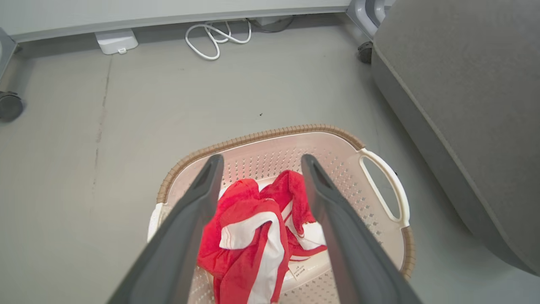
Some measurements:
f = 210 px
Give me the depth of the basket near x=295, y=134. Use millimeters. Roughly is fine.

Approx. 312 mm.

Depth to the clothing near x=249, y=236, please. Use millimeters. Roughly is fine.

Approx. 254 mm.

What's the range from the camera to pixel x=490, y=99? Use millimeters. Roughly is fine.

Approx. 292 mm.

